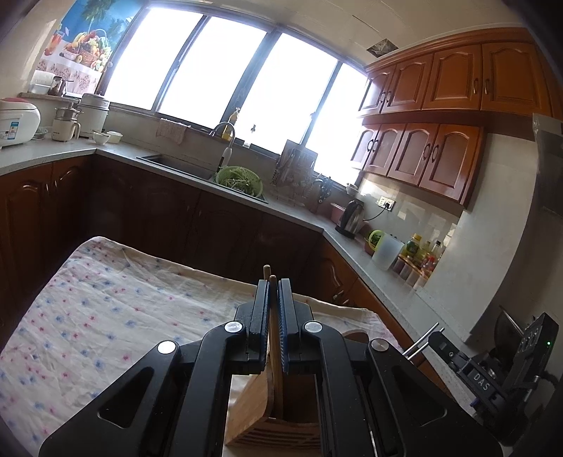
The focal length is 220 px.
The distance between the lens and the floral cloth at (x=106, y=309) is 25.1 centimeters.
Measured from the camera, the bamboo utensil holder at (x=257, y=415) is 12.8 centimeters away.
Between the point at (x=355, y=252) and the point at (x=227, y=369), the one lying at greater depth is the point at (x=355, y=252).
The camera depth at the point at (x=114, y=326) is 23.6 centimeters.
Of the point at (x=255, y=155) and the point at (x=163, y=235), the camera is closer to the point at (x=163, y=235).
In camera coordinates, the point at (x=103, y=281) has a depth of 29.6 centimeters.
The point at (x=266, y=252) sits 125.0 centimeters from the camera.
